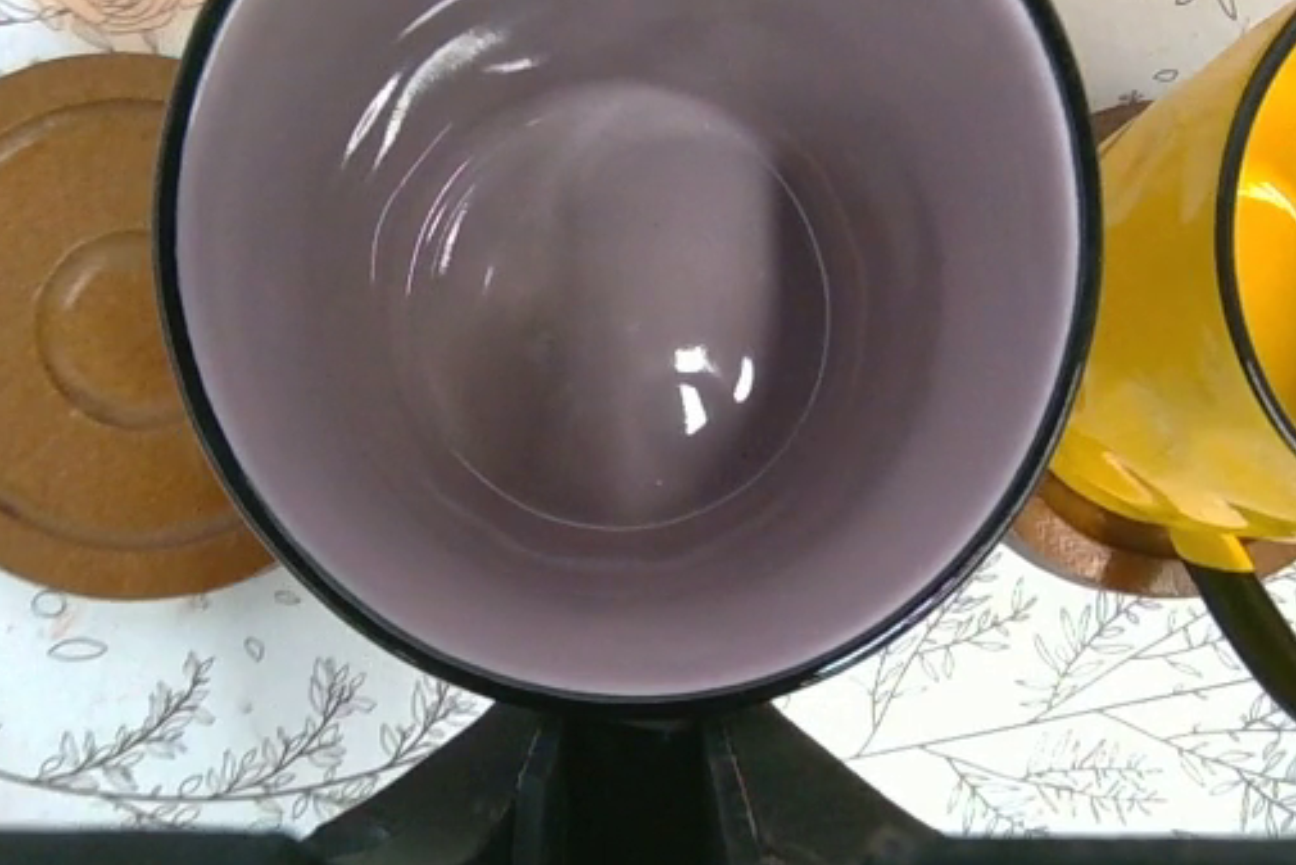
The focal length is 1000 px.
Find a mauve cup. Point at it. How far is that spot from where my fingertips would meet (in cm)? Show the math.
Where the fingertips would meet: at (636, 650), depth ≈ 14.9 cm
Mauve cup: at (630, 247), depth ≈ 12.6 cm
Ahead = object depth - fingertip depth = 12.6 - 14.9 = -2.3 cm
Right of the fingertips ≈ 0.0 cm
Down from the fingertips ≈ -5.4 cm
Straight-line distance = √(ahead² + right² + down²) = √((-2.3)² + 0.0² + (-5.4)²) = 5.9 cm
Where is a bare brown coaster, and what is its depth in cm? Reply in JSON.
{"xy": [14, 381], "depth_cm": 19.8}
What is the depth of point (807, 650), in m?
0.10
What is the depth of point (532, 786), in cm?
8.8
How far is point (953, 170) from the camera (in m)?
0.10
